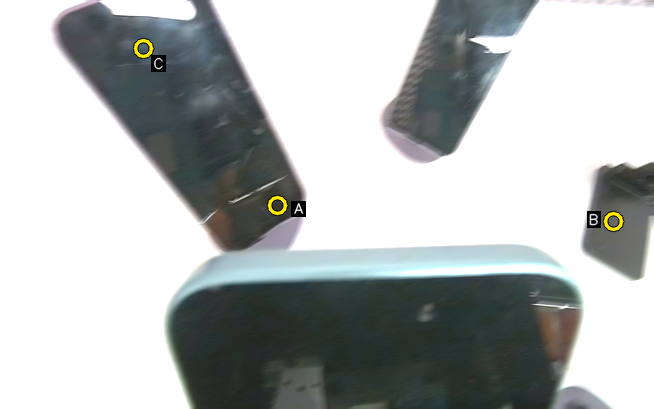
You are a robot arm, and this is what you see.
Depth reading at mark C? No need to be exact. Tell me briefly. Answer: The depth is 16cm.
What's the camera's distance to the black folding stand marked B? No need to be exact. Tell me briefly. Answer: Around 32cm.
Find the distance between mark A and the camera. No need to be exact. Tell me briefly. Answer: It's about 24cm away.
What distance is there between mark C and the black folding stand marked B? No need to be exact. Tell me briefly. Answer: About 45cm apart.
